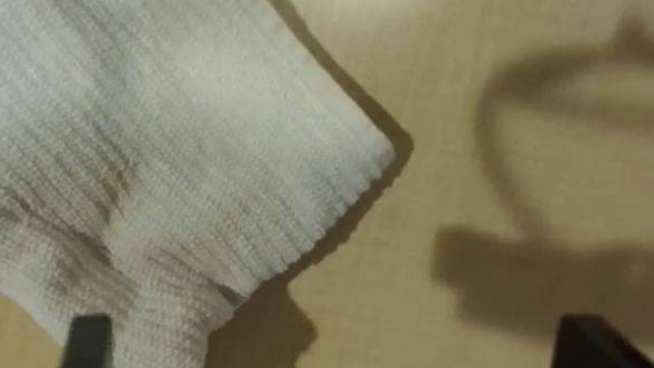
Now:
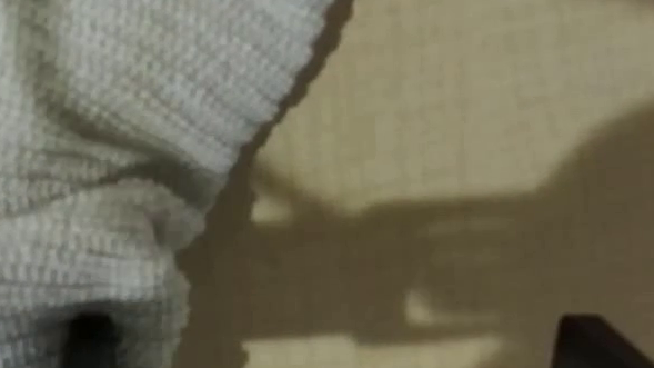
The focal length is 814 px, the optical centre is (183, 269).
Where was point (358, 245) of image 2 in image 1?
[307, 343]
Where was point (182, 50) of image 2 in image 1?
[248, 224]
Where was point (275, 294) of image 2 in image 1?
[253, 352]
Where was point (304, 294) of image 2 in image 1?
[269, 358]
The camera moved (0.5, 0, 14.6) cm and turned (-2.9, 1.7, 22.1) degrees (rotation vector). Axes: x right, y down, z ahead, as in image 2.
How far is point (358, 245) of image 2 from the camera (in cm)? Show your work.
Same point in image 1: (307, 343)
Lens distortion: small
Without the rotation = (307, 343) rotated by (2.9, -1.7, -22.1) degrees = (294, 255)
Shift in x = 294 - 358 = -64 px
Pixels from centre = 294 - 183 = 111 px
Depth = (focal length × move right - pixels from centre × move ahead) / shift = (814 × 0.5 - 111 × 14.6) / (-64) = (407 - 1620.6) / (-64) = -1213.6 / (-64) = 19.0 cm
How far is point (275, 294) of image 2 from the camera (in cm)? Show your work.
Same point in image 1: (253, 352)
Lens distortion: small
Without the rotation = (253, 352) rotated by (2.9, -1.7, -22.1) degrees = (247, 284)
Shift in x = 247 - 275 = -28 px
Pixels from centre = 247 - 183 = 64 px
Depth = (focal length × move right - pixels from centre × move ahead) / shift = (814 × 0.5 - 64 × 14.6) / (-28) = (407 - 934.4) / (-28) = -527.4 / (-28) = 18.8 cm
